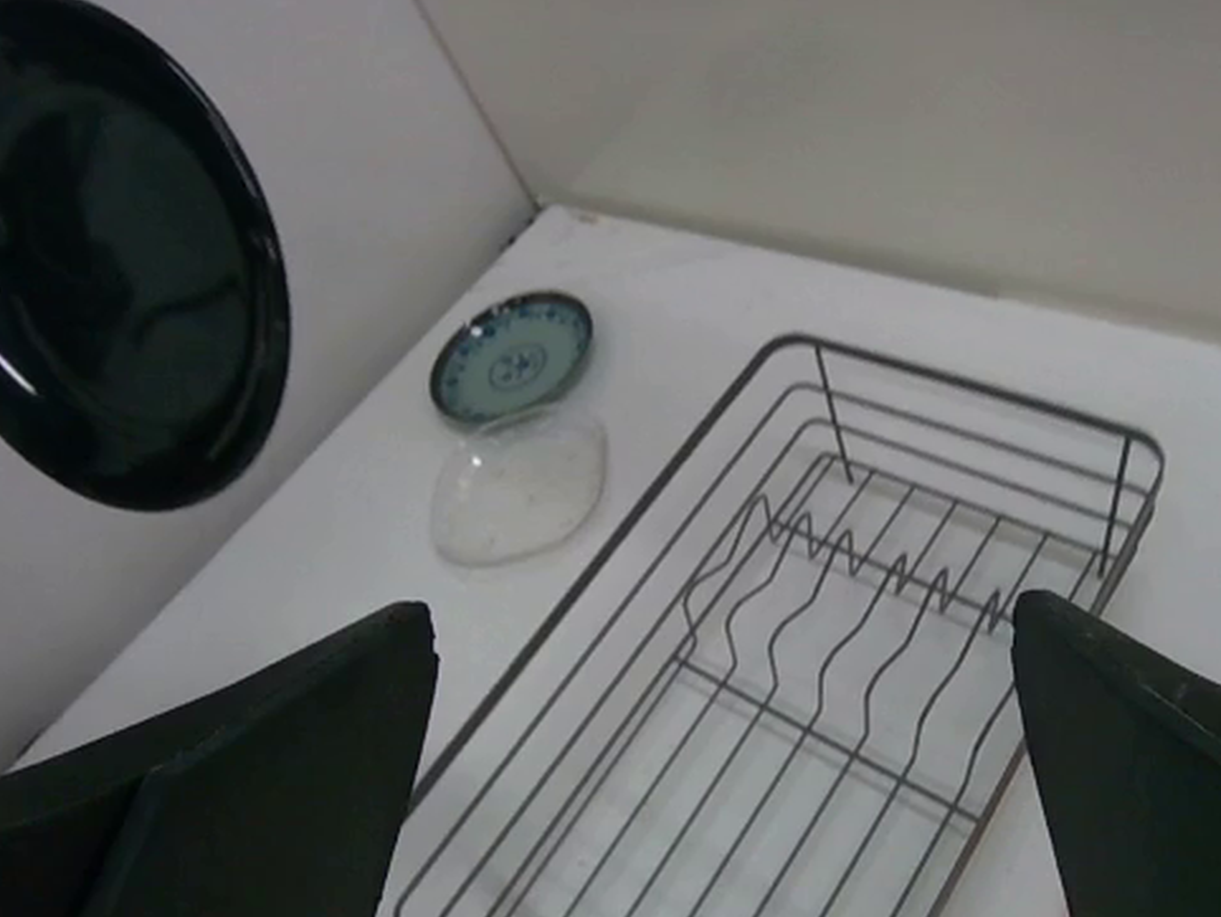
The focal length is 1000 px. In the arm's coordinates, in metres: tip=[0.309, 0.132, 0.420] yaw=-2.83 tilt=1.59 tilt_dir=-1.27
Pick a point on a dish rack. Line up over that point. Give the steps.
Dish rack: pixel (687, 847)
Going straight down, the gripper lands: below the image
Offset right in the image ≈ -0.147 m
Offset up in the image ≈ 0.128 m
Image right, in the arm's axes = (cos(yaw), sin(yaw)) = (cos(-2.83), sin(-2.83)) = (-0.952, -0.307)
Image up, in the arm's axes = (-sin(yaw), cos(yaw)) = (0.307, -0.952)
Move = offset right × image right + offset up × image up = -0.147 × (-0.952, -0.307) + 0.128 × (0.307, -0.952) = (0.179, -0.077) m
New position = tip + move = (0.309, 0.132) + (0.179, -0.077) = (0.488, 0.055) m
Length of the move = √(0.179² + (-0.077)²) = 0.195 m
Lined up before the move (within 0.02 m)? 0.195 ≥ 0.02, so no
